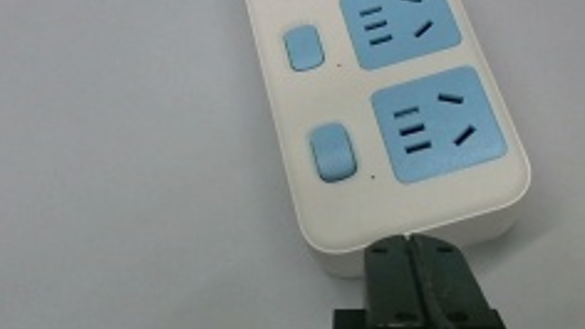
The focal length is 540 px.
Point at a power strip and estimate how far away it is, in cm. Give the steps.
Location: (385, 95)
Opposite edges: (273, 116), (485, 63)
Size in the image = √((485 - 273)² + (116 - 63)²) = 219 px
Real size ≈ 6.9 cm
Depth = focal length · real size / size in the image = 540 · 6.9 / 219 = 17.0 cm
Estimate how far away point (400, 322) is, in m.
0.08
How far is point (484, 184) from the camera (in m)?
0.16
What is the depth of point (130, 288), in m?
0.19
